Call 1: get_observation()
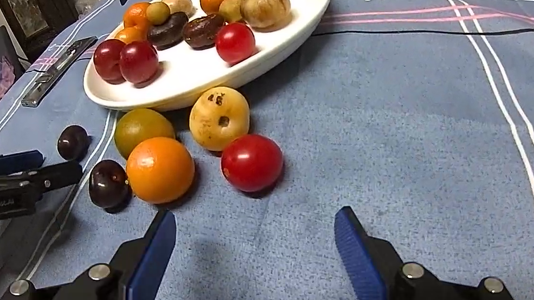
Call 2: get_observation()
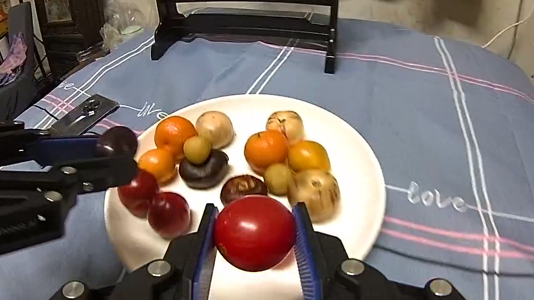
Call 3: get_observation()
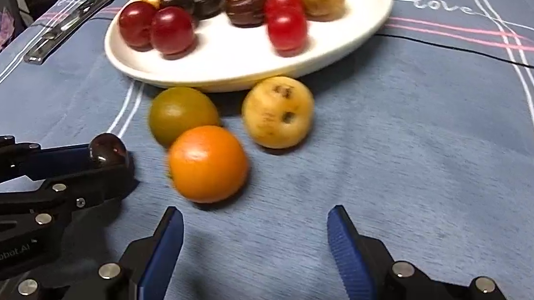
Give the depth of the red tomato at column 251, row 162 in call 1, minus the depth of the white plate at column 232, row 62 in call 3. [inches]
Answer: -2.8
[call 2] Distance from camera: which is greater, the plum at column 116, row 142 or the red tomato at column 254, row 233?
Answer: plum
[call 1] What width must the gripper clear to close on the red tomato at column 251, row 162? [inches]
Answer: 1.2
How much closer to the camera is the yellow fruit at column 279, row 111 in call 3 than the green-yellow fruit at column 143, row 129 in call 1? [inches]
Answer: 1.2
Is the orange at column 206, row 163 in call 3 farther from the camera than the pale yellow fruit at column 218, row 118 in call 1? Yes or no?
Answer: No
